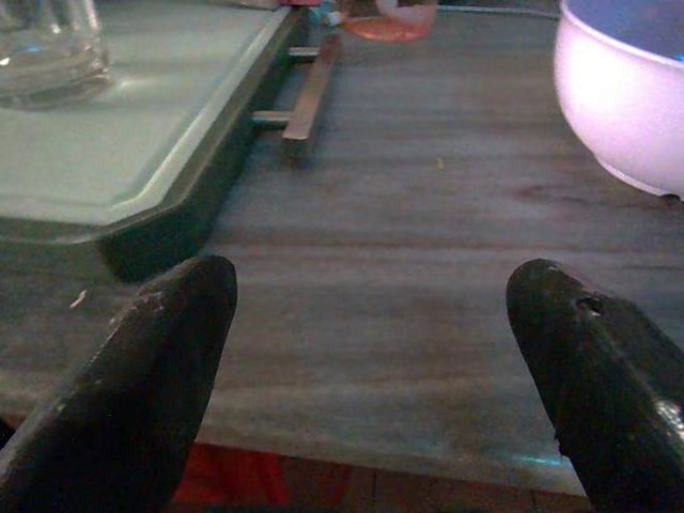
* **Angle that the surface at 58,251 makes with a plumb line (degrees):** 8 deg
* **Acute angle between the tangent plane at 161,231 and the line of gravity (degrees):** 13 deg
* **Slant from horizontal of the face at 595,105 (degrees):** 73 deg
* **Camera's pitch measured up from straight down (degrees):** 44 deg
